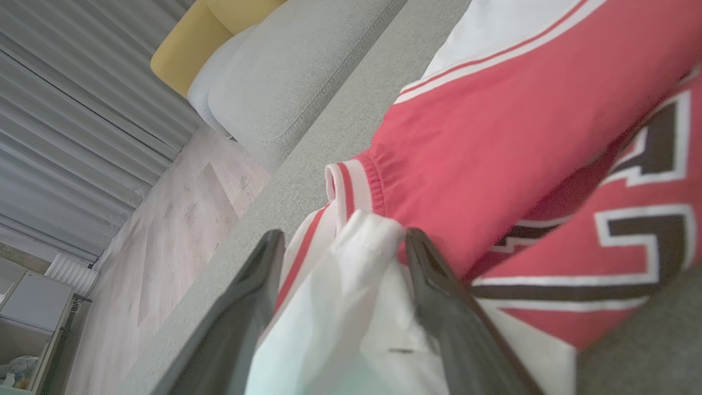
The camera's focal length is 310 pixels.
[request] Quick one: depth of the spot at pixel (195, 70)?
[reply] It's 230.5 centimetres away.
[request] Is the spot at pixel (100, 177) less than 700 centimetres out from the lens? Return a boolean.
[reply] true
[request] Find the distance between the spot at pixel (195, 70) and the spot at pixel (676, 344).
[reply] Approximately 274.7 centimetres.
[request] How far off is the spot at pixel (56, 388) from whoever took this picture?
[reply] Around 168.7 centimetres.
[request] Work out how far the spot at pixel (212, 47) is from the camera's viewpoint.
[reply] Roughly 228.3 centimetres.
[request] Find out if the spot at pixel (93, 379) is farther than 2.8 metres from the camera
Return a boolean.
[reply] false
